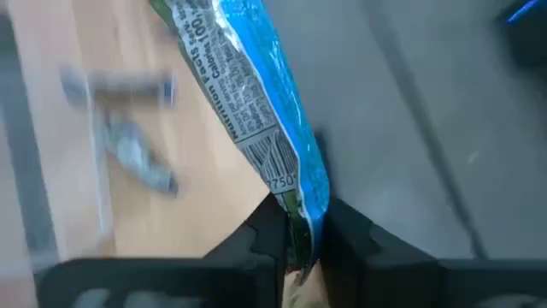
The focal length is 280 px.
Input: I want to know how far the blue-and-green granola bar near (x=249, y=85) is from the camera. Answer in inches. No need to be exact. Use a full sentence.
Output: In camera coordinates, the blue-and-green granola bar near (x=249, y=85) has a depth of 3 inches.
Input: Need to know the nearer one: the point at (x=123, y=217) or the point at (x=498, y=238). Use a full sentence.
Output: For the point at (x=123, y=217) versus the point at (x=498, y=238), closer to the camera is the point at (x=123, y=217).
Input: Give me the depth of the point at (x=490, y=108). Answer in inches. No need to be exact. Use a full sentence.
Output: The range from the camera to the point at (x=490, y=108) is 71 inches.
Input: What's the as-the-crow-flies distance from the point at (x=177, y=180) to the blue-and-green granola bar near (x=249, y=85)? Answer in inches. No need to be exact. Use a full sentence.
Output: The point at (x=177, y=180) and the blue-and-green granola bar near (x=249, y=85) sit about 12 inches from each other.
